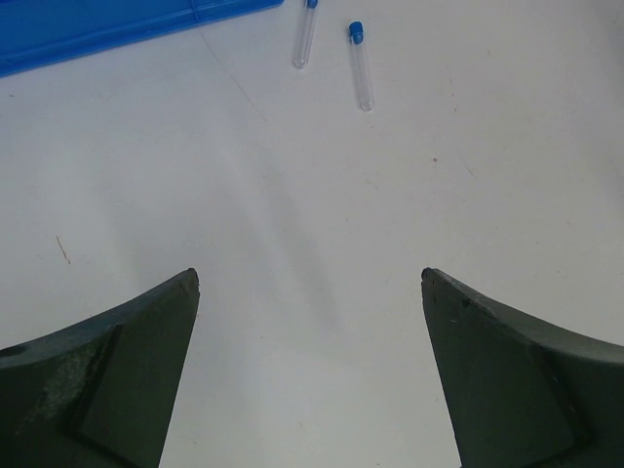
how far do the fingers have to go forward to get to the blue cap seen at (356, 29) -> 30.4 cm
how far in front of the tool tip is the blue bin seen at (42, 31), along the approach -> 23.9 cm
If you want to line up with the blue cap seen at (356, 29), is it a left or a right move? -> right
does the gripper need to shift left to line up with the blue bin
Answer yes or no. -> yes
